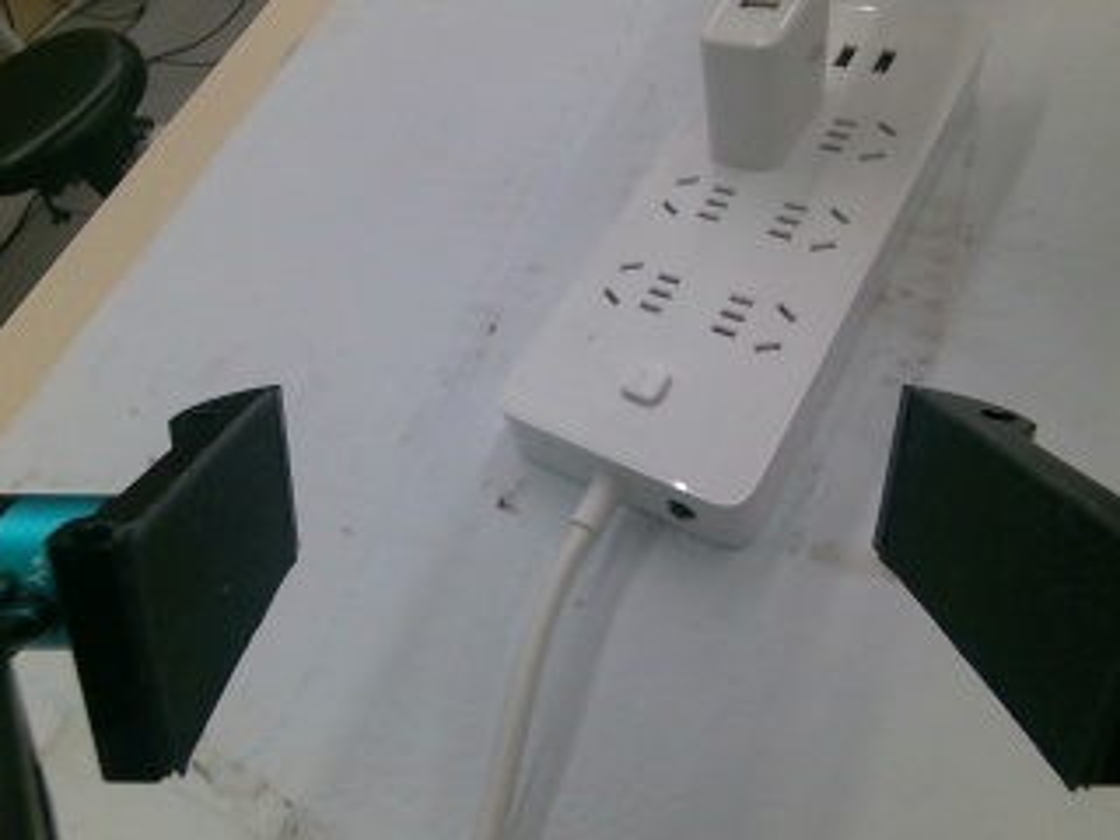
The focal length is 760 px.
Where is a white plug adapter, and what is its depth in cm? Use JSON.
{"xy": [750, 138], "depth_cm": 25.4}
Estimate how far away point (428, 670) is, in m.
0.235
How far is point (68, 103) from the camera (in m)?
1.005
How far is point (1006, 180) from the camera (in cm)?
27.0
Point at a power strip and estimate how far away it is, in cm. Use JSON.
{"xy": [673, 376], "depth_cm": 23.0}
